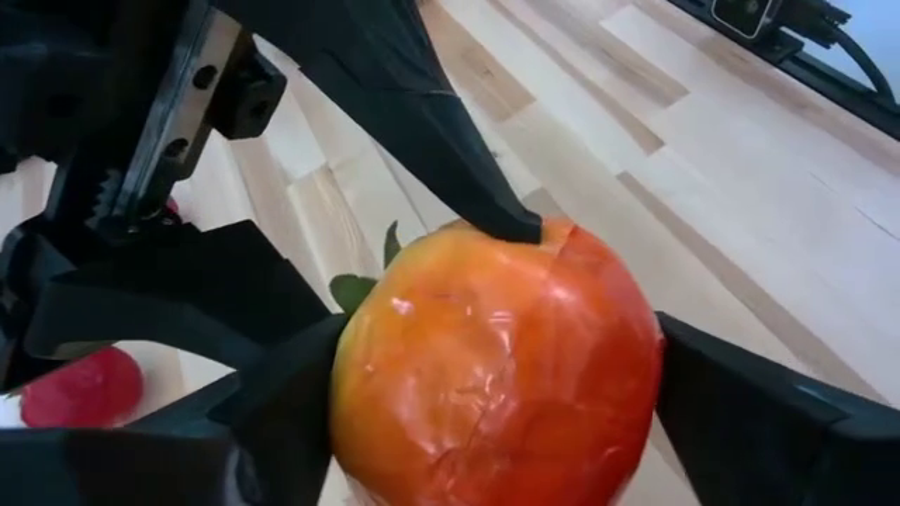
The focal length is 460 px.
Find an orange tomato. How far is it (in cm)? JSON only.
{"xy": [498, 363], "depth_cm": 7.1}
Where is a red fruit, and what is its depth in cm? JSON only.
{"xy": [86, 395], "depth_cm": 30.2}
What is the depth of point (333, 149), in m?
0.421
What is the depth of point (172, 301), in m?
0.108
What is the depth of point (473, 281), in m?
0.079
